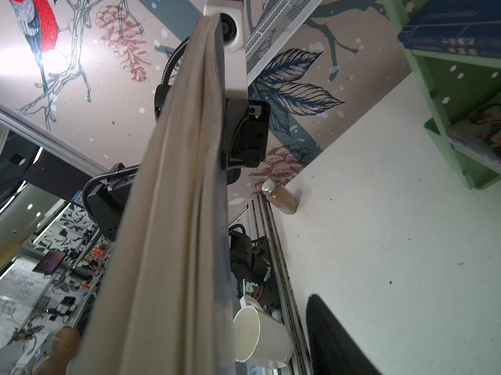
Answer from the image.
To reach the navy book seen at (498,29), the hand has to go right.
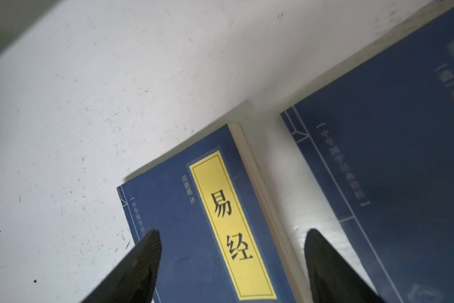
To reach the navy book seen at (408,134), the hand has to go right.
